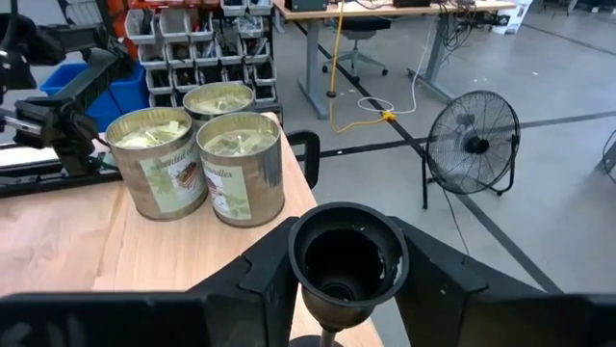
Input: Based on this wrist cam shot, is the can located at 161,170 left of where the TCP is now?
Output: Yep
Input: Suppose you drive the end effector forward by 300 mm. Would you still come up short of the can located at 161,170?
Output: Nope
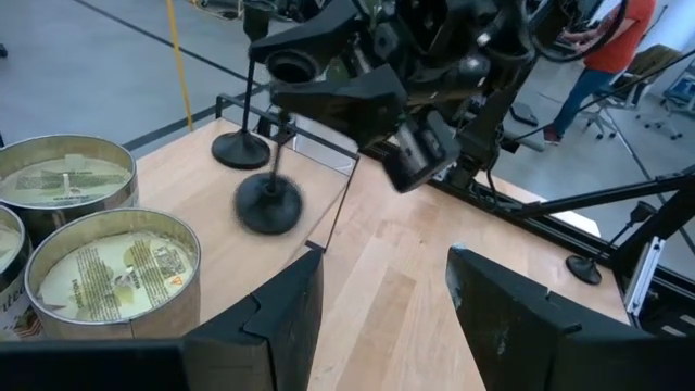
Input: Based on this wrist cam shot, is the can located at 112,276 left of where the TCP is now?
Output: Yep
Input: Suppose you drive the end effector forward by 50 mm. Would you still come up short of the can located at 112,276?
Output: Yep
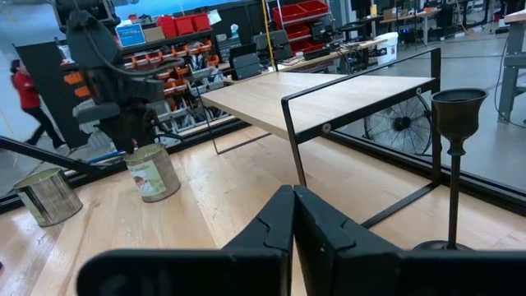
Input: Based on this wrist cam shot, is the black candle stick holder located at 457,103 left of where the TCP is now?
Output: Nope
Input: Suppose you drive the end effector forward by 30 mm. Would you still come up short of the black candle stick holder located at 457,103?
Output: Yep
